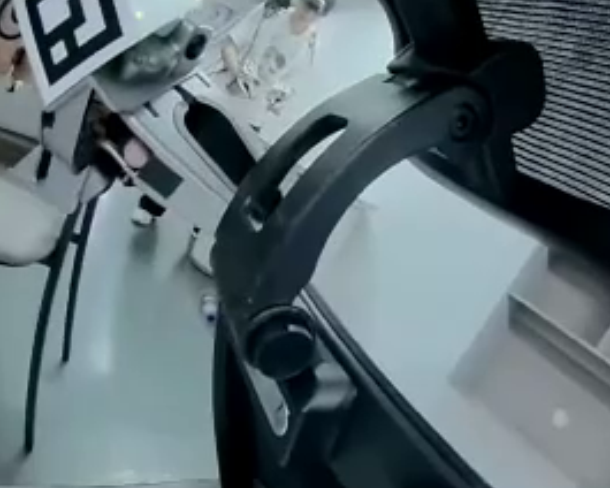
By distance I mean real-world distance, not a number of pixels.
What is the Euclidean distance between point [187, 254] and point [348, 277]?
107 cm

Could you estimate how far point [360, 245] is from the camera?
155 cm

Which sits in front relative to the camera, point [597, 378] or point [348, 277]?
Point [597, 378]

